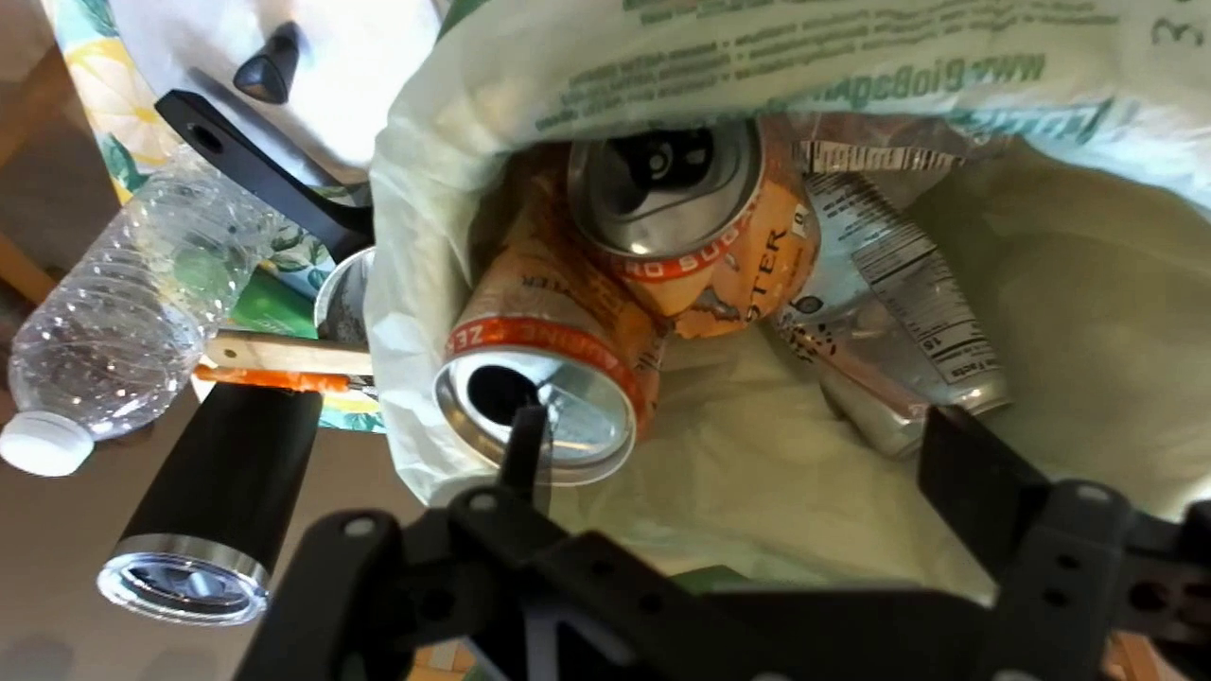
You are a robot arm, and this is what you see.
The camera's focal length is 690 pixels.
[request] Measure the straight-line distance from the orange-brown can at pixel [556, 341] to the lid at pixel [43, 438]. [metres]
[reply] 0.240 m
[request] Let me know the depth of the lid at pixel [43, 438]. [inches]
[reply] 10.7 in
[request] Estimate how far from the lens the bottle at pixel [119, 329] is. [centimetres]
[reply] 30.7 cm
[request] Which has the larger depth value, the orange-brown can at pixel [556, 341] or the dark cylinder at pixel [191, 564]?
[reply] the dark cylinder
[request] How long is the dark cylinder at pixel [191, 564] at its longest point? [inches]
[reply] 5.9 in
